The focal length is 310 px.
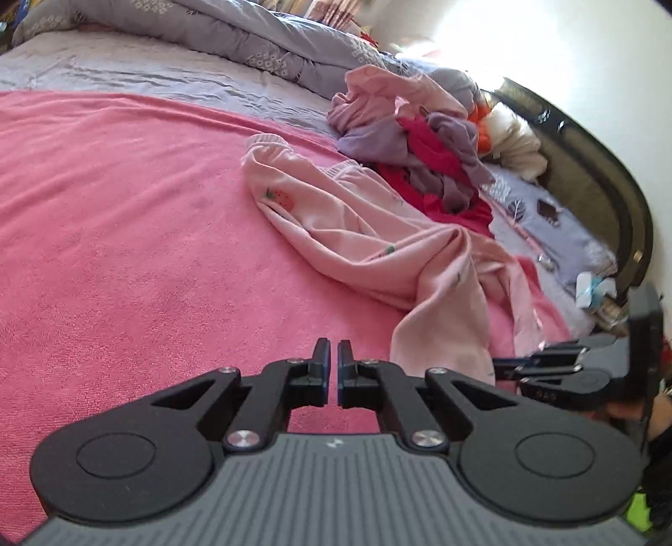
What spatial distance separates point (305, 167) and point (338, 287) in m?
0.132

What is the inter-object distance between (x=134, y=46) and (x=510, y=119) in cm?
137.7

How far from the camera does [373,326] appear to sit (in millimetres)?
254

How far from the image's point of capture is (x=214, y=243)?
23.2 centimetres

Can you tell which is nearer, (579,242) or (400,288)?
(400,288)

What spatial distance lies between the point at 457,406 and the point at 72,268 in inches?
8.60

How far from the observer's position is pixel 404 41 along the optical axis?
1.763m

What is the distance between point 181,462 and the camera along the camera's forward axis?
1.87 inches

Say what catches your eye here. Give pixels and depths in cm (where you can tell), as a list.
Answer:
- dark curved headboard (608, 177)
- pink blanket (125, 251): 18.1 cm

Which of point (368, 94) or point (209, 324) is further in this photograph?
point (368, 94)

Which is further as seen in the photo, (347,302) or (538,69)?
(538,69)

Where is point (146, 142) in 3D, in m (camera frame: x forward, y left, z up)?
(0.279, 0.213, 0.144)

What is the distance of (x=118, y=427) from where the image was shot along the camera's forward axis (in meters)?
0.053

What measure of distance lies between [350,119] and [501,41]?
1.481 meters

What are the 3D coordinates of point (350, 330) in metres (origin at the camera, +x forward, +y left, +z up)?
(0.238, -0.009, -0.045)

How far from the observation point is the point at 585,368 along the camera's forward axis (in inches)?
8.20

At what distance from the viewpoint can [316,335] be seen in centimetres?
21.8

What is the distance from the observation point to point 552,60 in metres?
1.037
